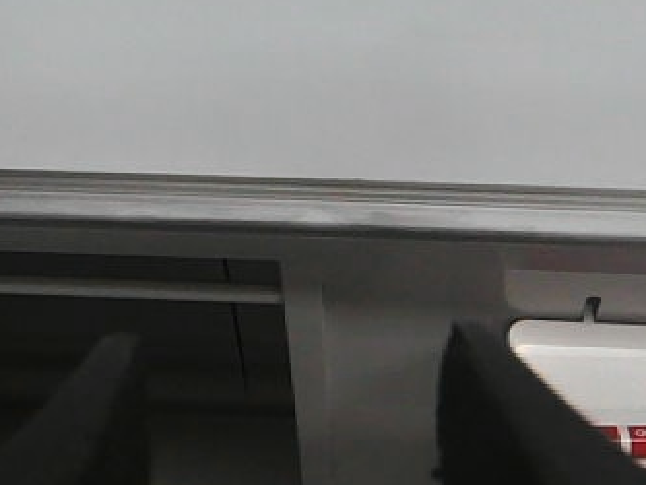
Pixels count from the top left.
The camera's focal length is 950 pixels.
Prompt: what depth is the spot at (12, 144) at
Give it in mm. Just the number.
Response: 362

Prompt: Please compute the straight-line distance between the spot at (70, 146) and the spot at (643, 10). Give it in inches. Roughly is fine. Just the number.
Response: 8

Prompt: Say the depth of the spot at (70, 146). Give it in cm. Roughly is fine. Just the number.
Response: 36

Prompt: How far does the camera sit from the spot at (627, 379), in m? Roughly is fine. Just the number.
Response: 0.47

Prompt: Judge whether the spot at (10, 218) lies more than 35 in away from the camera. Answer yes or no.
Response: No

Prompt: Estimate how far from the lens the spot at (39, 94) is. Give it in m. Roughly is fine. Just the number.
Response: 0.35

